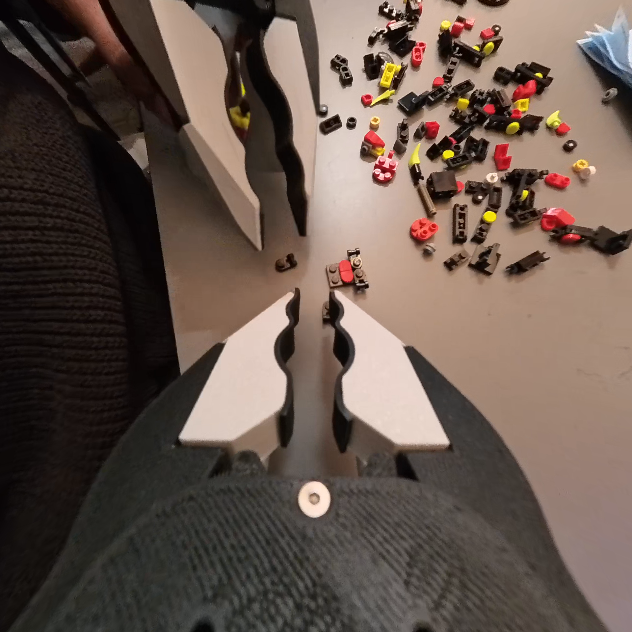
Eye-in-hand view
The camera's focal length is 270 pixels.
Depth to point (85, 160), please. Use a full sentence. The camera is separated from point (85, 160) by 15.5 cm.
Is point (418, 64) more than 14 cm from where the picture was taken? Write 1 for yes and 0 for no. 1
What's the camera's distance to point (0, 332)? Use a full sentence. Measured from the camera, point (0, 332) is 11.7 cm away.
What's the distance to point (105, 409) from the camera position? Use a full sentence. Looking through the camera, point (105, 409) is about 13.8 cm away.
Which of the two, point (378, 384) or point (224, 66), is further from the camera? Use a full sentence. In terms of distance to the camera, between point (378, 384) and point (224, 66) the larger belongs to point (224, 66).
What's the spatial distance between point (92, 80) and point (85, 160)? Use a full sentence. Taking depth into account, point (92, 80) and point (85, 160) are 150.6 cm apart.
